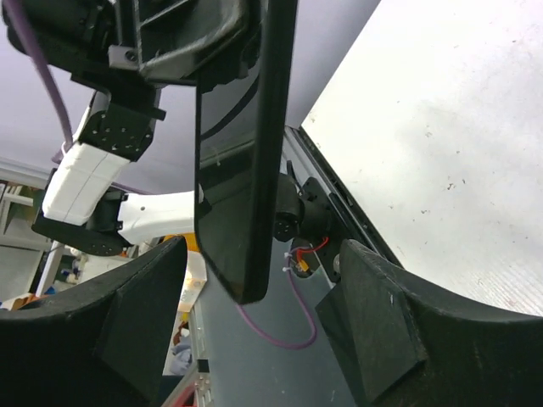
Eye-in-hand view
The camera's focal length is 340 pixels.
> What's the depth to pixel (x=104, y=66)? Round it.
roughly 26cm
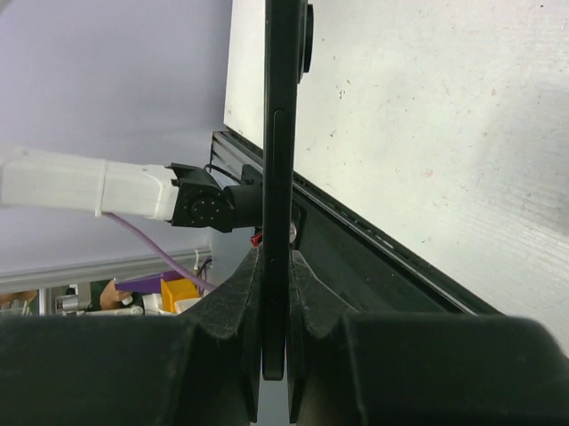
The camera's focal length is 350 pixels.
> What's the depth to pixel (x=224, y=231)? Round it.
roughly 47cm
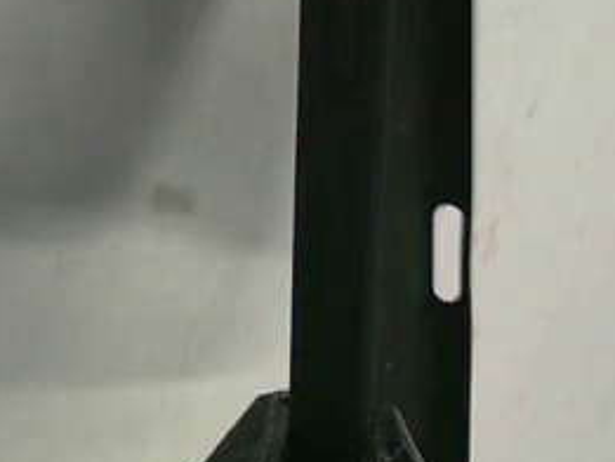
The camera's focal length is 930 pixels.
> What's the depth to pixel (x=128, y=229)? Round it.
roughly 20cm
